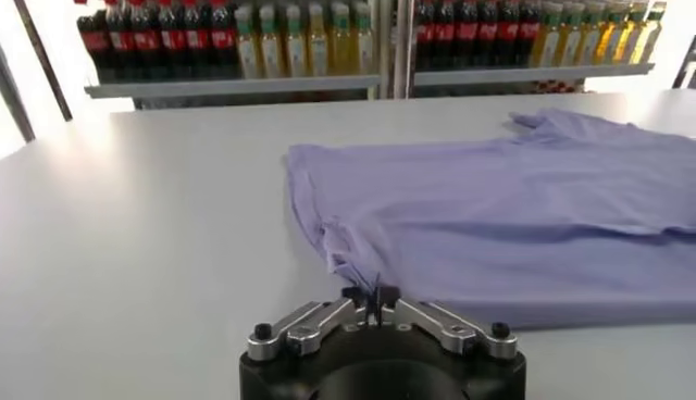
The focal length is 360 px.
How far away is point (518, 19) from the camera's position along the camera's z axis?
1.141 metres

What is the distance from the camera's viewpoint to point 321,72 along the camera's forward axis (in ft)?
3.740

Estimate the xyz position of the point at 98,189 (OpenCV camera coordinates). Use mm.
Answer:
(-279, -18, 397)

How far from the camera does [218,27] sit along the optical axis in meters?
1.042

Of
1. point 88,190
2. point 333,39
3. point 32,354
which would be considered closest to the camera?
point 32,354

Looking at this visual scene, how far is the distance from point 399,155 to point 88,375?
364 millimetres

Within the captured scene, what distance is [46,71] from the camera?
0.953m

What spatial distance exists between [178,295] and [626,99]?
0.826m

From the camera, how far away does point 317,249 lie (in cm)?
30.7

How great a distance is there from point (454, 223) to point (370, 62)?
95.6 cm

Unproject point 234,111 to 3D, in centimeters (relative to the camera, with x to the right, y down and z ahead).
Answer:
(-19.6, -16.2, 61.6)

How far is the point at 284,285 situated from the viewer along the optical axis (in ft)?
0.907

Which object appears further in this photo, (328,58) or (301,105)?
(328,58)

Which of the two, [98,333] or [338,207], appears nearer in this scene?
[98,333]

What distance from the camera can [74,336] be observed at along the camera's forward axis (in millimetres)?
236

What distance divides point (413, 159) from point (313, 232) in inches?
7.32

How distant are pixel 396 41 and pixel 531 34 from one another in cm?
48.9

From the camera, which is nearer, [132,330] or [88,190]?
[132,330]

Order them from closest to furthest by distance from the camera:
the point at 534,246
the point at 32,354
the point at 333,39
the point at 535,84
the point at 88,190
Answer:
the point at 32,354, the point at 534,246, the point at 88,190, the point at 333,39, the point at 535,84

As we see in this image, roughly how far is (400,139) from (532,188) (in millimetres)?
200

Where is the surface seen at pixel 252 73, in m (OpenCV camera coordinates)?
(-0.297, -0.412, 1.116)

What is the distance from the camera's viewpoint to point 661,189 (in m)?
0.365

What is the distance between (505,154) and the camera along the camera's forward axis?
451 mm
